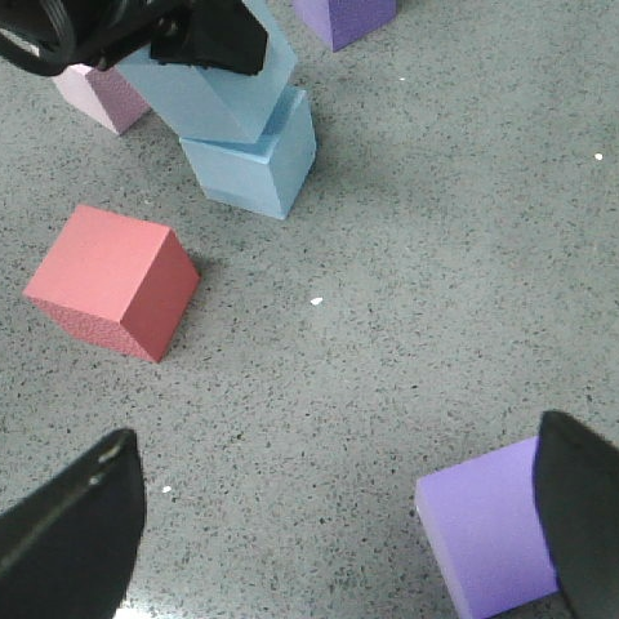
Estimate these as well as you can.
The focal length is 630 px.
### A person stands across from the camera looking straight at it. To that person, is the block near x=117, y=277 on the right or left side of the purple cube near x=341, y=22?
right

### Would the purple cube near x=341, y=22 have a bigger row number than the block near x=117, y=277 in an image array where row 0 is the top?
no

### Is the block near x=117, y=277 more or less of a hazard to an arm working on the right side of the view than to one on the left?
less

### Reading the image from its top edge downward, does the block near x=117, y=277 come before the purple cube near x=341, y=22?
no

